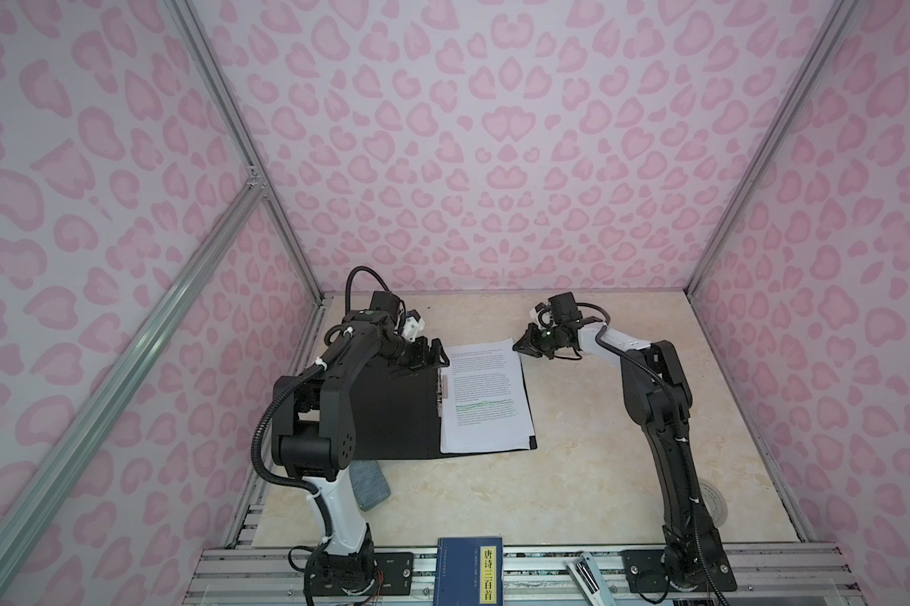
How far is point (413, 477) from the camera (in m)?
0.873
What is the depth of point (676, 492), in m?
0.653
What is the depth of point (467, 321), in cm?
116.6
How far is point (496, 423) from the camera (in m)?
0.948
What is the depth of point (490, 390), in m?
1.003
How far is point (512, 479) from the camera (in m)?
0.868
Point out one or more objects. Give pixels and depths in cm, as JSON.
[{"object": "white clip on rail", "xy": [584, 566], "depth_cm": 73.7}]
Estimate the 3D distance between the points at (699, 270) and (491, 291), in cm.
64.0
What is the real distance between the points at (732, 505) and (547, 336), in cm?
53.2
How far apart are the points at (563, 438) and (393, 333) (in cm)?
47.7
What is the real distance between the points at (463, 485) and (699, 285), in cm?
93.5
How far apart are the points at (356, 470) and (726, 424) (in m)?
0.882
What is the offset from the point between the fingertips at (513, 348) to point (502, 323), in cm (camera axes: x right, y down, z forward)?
-2.6, -6.8, 8.7
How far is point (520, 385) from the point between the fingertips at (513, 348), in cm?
11.6
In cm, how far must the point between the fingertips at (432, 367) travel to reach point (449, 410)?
11.9
